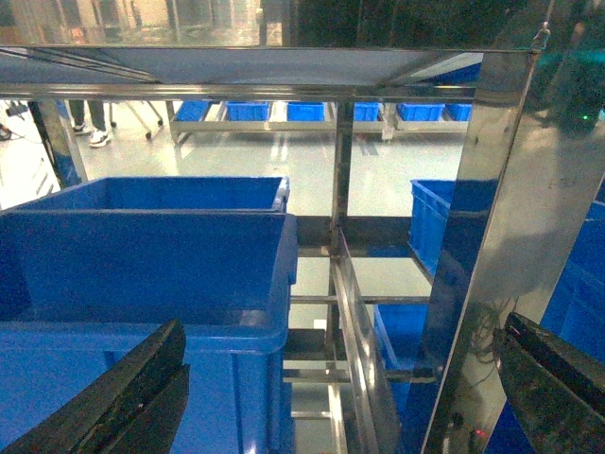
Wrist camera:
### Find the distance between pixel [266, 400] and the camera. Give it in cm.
32.2cm

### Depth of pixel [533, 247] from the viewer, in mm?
150mm

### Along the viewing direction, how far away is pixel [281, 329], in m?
0.299m

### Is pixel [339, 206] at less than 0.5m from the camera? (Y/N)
N

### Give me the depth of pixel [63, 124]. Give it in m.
0.847m

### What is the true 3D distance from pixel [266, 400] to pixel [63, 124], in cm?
83.2cm

